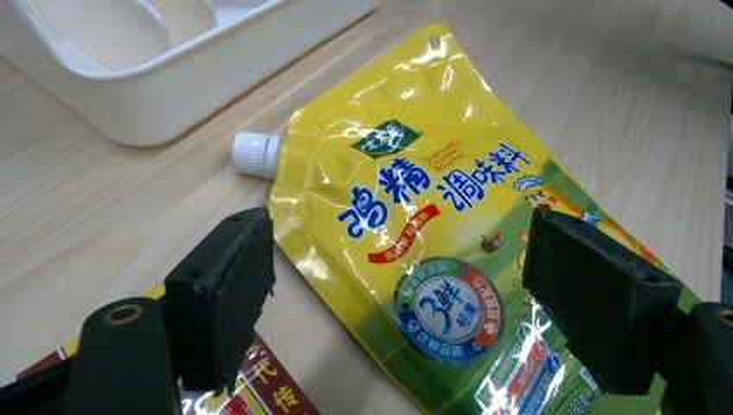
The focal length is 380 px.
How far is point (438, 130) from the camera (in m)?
0.201
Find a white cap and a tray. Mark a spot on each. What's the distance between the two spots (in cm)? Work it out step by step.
White cap: pixel (258, 154), depth ≈ 17.2 cm
Tray: pixel (130, 85), depth ≈ 14.5 cm
Difference across the image ≈ 4.8 cm
Depth difference = 17.2 - 14.5 = 2.7 cm
Straight-line distance = sqrt(difference across the image^2 + depth difference^2) = sqrt(4.8^2 + 2.7^2) = 5.5 cm
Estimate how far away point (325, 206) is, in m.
0.169
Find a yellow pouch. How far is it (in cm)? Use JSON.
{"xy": [441, 234], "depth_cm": 16.2}
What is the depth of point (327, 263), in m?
0.155
